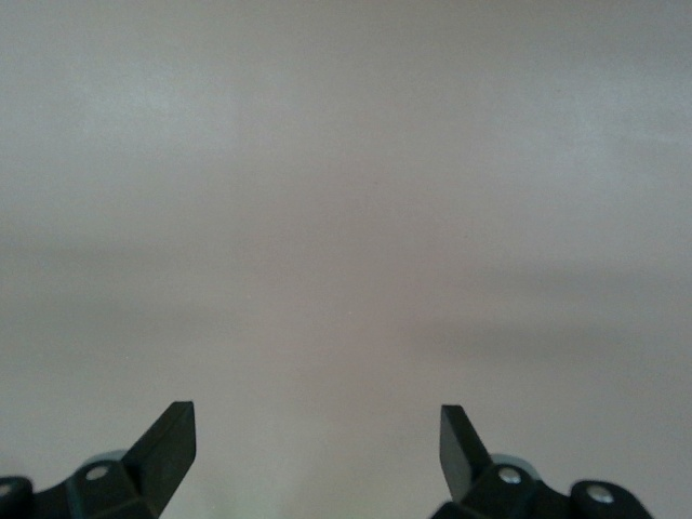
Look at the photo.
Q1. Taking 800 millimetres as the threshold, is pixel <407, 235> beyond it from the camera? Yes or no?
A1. No

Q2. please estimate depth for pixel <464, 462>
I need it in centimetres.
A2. Depth: 11.7 centimetres.

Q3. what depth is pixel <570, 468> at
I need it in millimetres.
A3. The depth is 576 millimetres.

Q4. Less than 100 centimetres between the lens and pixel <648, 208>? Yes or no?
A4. Yes

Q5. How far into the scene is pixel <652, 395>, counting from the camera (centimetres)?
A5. That's 54.8 centimetres.

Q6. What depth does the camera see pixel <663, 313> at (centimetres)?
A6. It's 52.7 centimetres away.

